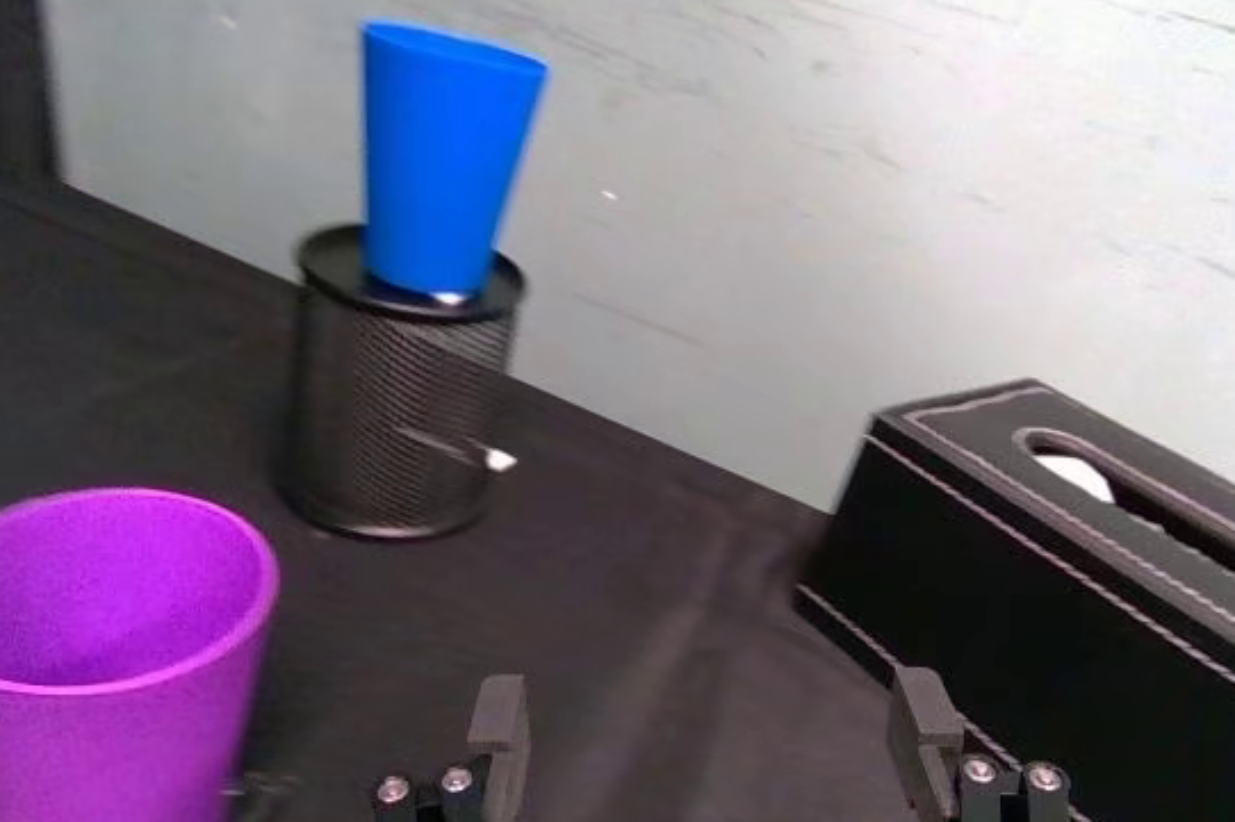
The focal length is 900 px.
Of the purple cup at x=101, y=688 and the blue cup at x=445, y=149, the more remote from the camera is the blue cup.
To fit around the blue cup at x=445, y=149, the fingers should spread 5.0 cm.
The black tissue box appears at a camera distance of 25.8 cm.
